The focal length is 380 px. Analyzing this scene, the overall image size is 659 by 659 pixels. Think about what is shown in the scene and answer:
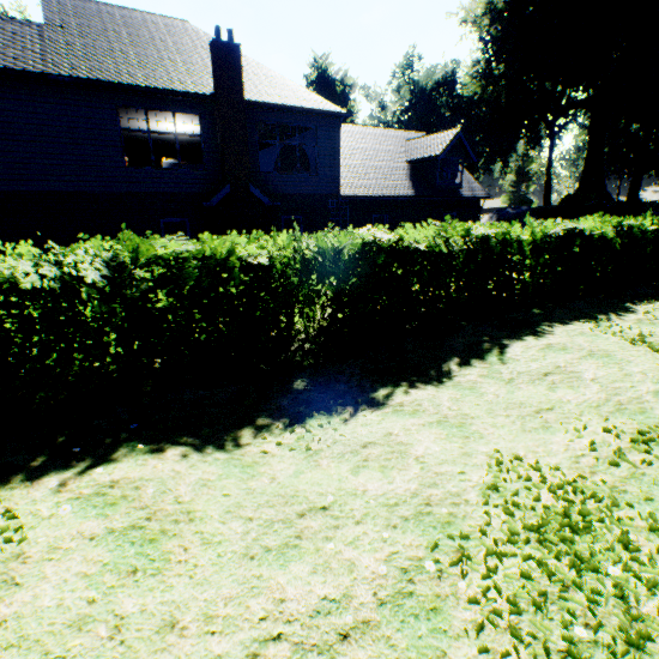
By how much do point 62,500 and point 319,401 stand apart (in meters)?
3.56

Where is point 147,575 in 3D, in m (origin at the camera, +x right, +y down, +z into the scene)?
(-1.48, 2.01, 3.16)

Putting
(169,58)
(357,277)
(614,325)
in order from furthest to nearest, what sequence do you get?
1. (169,58)
2. (614,325)
3. (357,277)

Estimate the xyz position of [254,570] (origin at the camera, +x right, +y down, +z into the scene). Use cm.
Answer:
(-63, 204, 326)

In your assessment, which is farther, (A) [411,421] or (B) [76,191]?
(B) [76,191]

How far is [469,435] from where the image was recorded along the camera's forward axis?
5174 millimetres

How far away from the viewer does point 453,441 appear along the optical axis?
500 centimetres

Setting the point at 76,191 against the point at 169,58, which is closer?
the point at 76,191

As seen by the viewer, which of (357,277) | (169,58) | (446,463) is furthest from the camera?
(169,58)

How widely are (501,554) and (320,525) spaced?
1640 mm

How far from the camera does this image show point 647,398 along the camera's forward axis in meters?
5.92

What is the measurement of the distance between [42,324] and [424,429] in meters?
5.61

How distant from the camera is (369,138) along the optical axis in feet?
74.6

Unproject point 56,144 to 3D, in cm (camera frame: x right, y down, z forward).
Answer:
(-893, -608, 1257)

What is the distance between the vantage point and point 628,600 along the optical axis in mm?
2833

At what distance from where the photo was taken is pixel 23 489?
4.08 meters

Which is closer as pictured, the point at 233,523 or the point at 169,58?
the point at 233,523

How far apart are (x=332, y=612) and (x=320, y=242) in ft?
19.4

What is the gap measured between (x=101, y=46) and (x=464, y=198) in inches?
710

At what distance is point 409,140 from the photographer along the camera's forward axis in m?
23.8

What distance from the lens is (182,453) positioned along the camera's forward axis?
4.80 meters

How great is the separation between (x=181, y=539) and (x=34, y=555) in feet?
3.87

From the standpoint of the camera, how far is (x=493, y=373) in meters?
7.20
